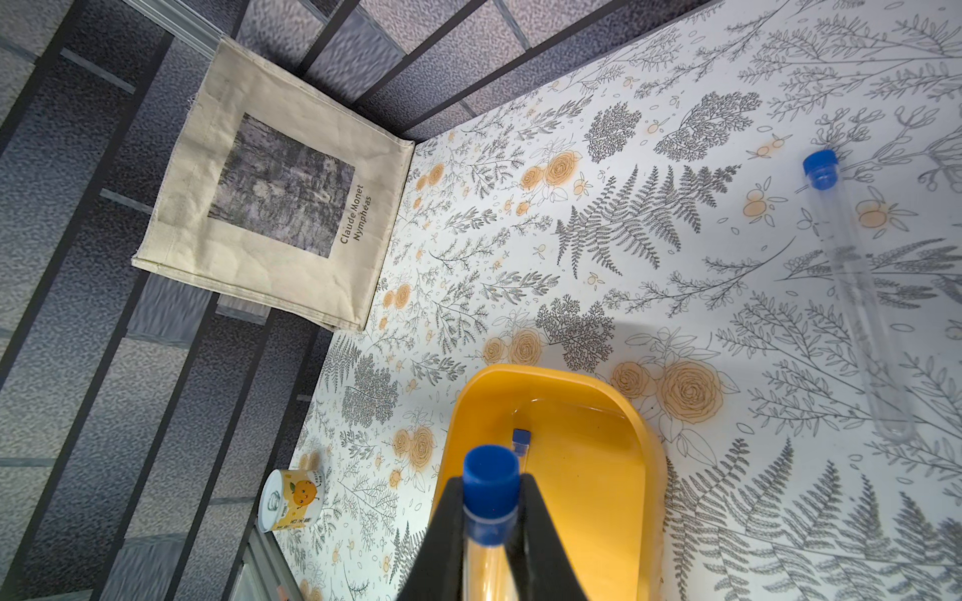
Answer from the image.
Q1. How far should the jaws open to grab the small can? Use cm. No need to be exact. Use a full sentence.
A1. The estimated width of the small can is 9 centimeters.

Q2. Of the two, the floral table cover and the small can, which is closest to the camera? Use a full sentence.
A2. Comparing the floral table cover with the small can, the nearer to the camera is the floral table cover.

